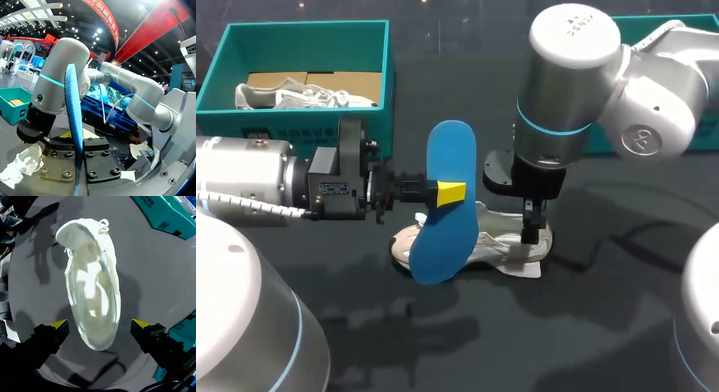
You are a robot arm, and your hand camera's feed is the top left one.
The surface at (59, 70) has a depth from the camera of 16 centimetres.
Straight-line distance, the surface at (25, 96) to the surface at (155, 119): 101 centimetres.
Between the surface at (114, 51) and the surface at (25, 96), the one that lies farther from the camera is the surface at (114, 51).
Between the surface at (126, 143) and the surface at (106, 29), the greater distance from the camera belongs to the surface at (106, 29).
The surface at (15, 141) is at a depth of 25 centimetres.
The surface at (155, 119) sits 30 centimetres from the camera.
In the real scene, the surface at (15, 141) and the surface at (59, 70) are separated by 46 centimetres, point to point.
